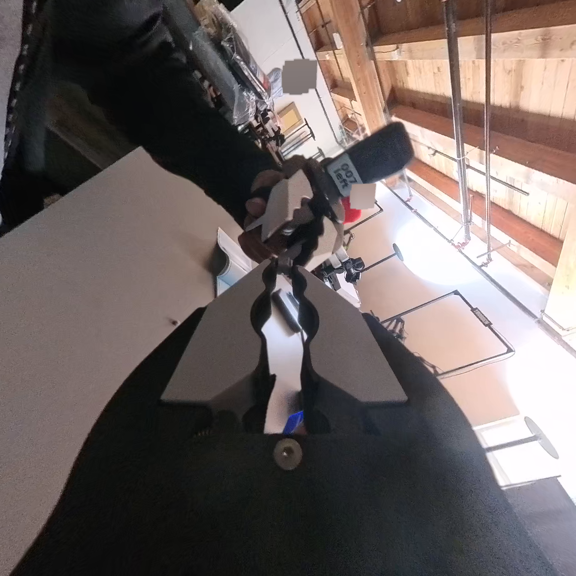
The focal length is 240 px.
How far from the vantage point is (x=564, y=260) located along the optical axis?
92.76 inches

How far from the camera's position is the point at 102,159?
4.599 ft

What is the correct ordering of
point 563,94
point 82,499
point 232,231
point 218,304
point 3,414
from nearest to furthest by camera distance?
point 82,499
point 218,304
point 3,414
point 232,231
point 563,94

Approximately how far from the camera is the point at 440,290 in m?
4.145

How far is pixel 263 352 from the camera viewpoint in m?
0.078

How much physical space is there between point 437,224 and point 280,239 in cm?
572.2

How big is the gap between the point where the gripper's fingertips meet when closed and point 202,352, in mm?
87

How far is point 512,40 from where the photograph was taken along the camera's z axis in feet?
7.073

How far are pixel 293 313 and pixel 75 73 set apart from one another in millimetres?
585

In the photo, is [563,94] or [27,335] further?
[563,94]

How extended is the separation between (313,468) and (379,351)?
0.141 feet

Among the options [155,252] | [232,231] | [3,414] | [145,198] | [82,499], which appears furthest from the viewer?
[232,231]

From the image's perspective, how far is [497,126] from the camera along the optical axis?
315.3 centimetres

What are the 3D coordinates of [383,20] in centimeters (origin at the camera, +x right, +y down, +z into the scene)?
(166.4, -464.4, 419.6)

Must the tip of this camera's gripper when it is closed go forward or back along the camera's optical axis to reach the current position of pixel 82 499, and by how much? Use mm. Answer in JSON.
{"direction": "back", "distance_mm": 106}

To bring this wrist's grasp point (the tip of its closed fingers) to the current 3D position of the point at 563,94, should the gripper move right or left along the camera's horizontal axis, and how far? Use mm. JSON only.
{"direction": "right", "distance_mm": 2629}

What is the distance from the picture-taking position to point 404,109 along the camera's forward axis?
4.843 m

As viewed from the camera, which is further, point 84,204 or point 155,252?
point 155,252

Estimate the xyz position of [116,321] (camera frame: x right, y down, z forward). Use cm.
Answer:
(-18.3, 3.5, 25.9)

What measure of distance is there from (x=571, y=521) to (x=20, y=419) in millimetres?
3886

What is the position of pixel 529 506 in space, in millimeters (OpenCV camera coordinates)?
(2297, 2080, 2300)

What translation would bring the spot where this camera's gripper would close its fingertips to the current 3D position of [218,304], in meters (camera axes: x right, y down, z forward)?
(-0.027, 0.022, -0.055)

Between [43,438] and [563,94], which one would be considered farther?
[563,94]

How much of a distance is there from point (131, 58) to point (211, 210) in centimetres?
35.0

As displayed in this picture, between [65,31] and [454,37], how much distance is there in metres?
3.714

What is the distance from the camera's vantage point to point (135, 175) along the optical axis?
40.4 centimetres

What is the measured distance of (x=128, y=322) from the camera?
0.269m
